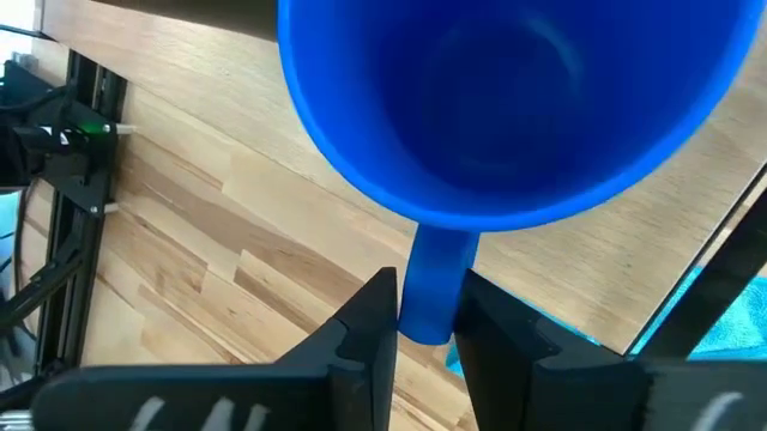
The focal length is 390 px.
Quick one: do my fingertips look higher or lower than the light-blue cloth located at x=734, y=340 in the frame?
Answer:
The fingertips are higher in the frame.
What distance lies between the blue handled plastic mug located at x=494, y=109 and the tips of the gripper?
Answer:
6.2 cm, roughly.
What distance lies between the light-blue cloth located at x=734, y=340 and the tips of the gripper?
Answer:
26.6 cm, roughly.
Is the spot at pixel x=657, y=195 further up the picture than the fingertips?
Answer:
Yes.
